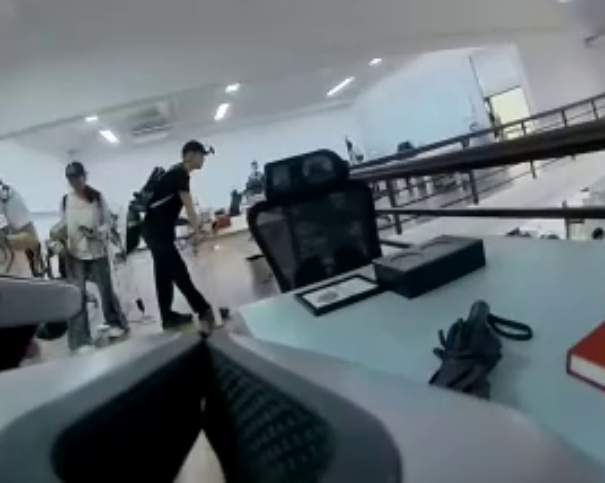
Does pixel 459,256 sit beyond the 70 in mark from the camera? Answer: No
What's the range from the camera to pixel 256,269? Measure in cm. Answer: Approx. 395.8 cm
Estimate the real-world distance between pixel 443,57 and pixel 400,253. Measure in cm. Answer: Approx. 534.9 cm
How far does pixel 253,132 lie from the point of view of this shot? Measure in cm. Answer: Approx. 471.6 cm
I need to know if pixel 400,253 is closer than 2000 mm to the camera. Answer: Yes
